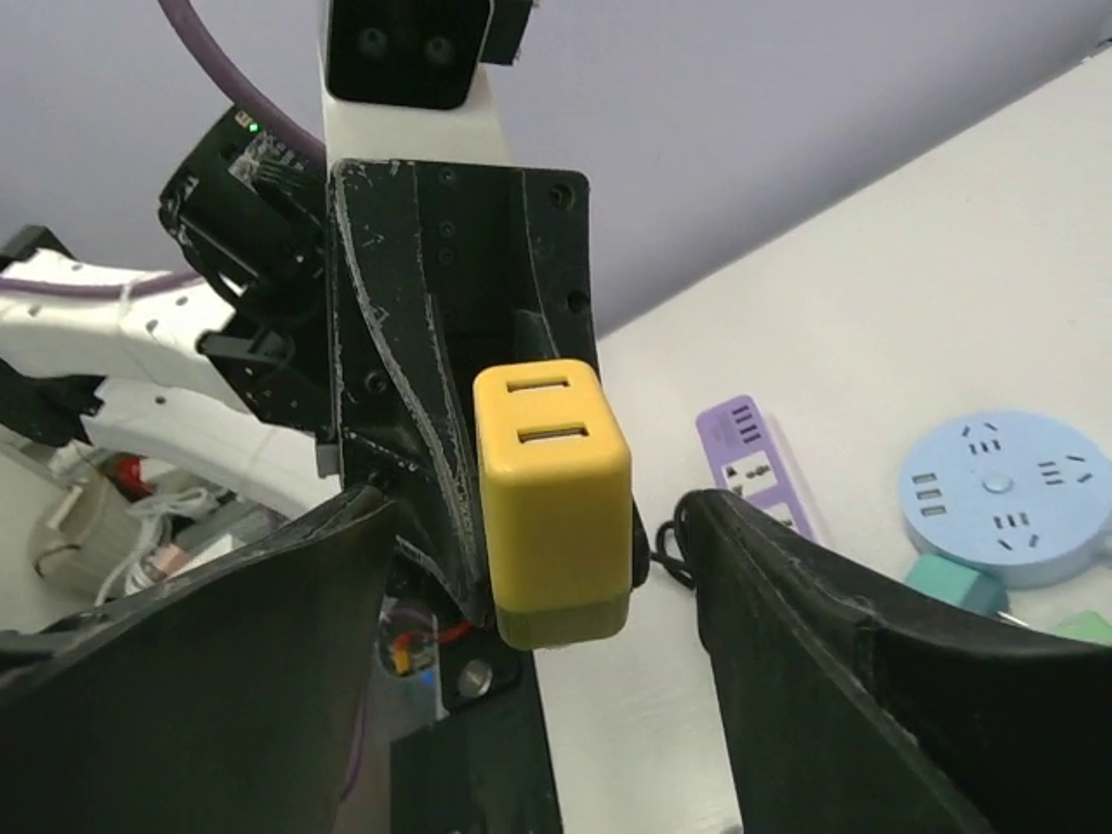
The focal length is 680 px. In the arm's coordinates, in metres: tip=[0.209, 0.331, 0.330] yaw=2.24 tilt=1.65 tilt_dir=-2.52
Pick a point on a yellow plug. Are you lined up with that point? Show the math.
Yellow plug: pixel (553, 452)
Going straight down, the gripper lands at: (540, 496)
Gap right in the image ~ 0.018 m
Gap up in the image ~ -0.016 m (measured in the arm's xy plane; from this camera angle, the point appears above the landing spot)
Image right, in the arm's axes = (cos(yaw), sin(yaw)) = (cos(2.24), sin(2.24)) = (-0.620, 0.784)
Image up, in the arm's axes = (-sin(yaw), cos(yaw)) = (-0.784, -0.620)
Move = gap right * image right + gap up * image up = 0.018 * (-0.620, 0.784) + (-0.016) * (-0.784, -0.620) = (0.001, 0.024) m
New position = tip + move = (0.209, 0.331) + (0.001, 0.024) = (0.210, 0.355) m
Distance to move = sqrt(0.001**2 + 0.024**2) = 0.024 m
Lined up (within 0.02 m)? 0.024 >= 0.02, so no
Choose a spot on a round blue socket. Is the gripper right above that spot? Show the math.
Round blue socket: pixel (1005, 490)
Going straight down, the gripper lands at: (540, 496)
Gap right in the image ~ 0.142 m
Gap up in the image ~ 0.153 m
Image right, in the arm's axes = (cos(yaw), sin(yaw)) = (cos(2.24), sin(2.24)) = (-0.620, 0.784)
Image up, in the arm's axes = (-sin(yaw), cos(yaw)) = (-0.784, -0.620)
Move = gap right * image right + gap up * image up = 0.142 * (-0.620, 0.784) + 0.153 * (-0.784, -0.620) = (-0.208, 0.016) m
New position = tip + move = (0.209, 0.331) + (-0.208, 0.016) = (0.001, 0.347) m
Distance to move = sqrt((-0.208)**2 + 0.016**2) = 0.209 m
Lined up (within 0.02 m)? 0.209 >= 0.02, so no
